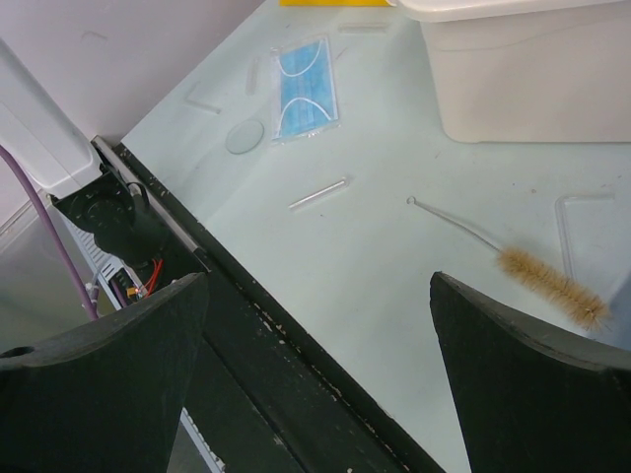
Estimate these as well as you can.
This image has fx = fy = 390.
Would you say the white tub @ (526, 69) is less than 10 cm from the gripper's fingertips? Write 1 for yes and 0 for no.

0

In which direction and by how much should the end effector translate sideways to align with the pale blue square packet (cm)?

Left 1.8 cm

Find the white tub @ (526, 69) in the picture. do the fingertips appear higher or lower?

Lower

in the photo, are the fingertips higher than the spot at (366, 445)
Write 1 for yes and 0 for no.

1

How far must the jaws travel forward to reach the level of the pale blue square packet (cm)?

40.2 cm

